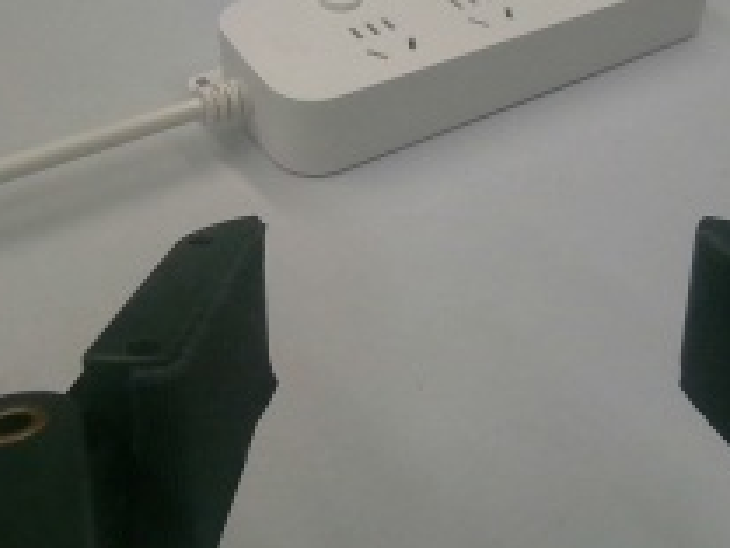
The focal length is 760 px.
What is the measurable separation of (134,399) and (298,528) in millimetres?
116

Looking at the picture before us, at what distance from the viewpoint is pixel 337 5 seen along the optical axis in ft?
0.864

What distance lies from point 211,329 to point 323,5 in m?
0.213

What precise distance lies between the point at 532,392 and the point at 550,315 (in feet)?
0.089

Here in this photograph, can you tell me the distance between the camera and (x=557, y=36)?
26.7cm

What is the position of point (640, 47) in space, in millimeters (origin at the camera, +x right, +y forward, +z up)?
(112, 299, 93)

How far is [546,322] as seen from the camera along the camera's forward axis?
21.6cm

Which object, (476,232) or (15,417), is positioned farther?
(476,232)

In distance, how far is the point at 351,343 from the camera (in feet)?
0.687

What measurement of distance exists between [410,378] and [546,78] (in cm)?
13.9

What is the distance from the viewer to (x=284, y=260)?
228mm

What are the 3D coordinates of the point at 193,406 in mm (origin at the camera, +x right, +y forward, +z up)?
(-16, 73, -12)

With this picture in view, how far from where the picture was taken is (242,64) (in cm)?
24.5

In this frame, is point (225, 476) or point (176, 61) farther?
point (176, 61)

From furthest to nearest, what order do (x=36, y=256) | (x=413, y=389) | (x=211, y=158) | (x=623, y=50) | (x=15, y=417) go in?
(x=623, y=50), (x=211, y=158), (x=36, y=256), (x=413, y=389), (x=15, y=417)

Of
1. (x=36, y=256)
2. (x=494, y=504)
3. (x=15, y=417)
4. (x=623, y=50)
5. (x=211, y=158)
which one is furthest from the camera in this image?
(x=623, y=50)

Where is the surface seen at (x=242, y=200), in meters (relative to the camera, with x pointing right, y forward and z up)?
(-0.039, 0.245, 0.024)

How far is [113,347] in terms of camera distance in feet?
0.238

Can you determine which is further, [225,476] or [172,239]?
[172,239]

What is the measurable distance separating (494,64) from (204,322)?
0.678ft

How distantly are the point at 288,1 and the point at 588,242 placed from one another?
0.443 ft

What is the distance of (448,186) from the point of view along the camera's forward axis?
0.252 metres

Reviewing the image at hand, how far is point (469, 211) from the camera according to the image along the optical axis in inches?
9.63
